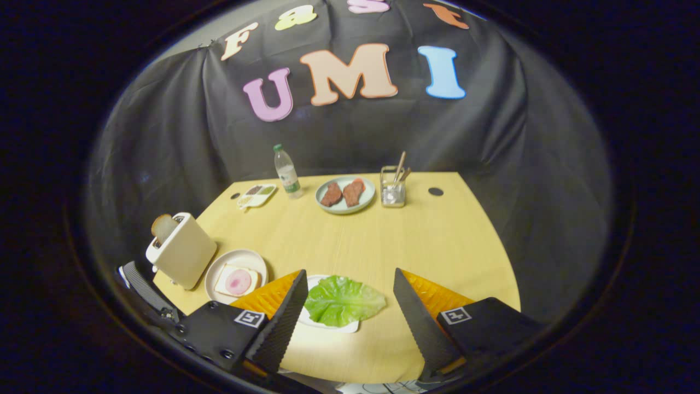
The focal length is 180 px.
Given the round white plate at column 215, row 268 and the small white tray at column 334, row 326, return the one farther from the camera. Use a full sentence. Out of the round white plate at column 215, row 268 and the small white tray at column 334, row 326, the one further from the camera is the round white plate.
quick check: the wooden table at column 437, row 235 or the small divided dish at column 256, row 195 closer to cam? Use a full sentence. Weighing the wooden table at column 437, row 235 against the small divided dish at column 256, row 195 for camera distance, the nearer is the wooden table.
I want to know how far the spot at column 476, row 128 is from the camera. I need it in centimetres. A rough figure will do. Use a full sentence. From the viewpoint of this photo, the spot at column 476, row 128 is 58 centimetres away.
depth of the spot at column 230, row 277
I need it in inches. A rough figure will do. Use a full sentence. In this image, the depth of the spot at column 230, row 277 is roughly 13 inches.
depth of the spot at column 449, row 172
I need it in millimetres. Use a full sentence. From where the picture was taken, the spot at column 449, row 172 is about 764 millimetres away.
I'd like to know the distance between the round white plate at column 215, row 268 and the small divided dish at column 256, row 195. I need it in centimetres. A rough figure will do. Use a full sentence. The round white plate at column 215, row 268 and the small divided dish at column 256, row 195 are 42 centimetres apart.
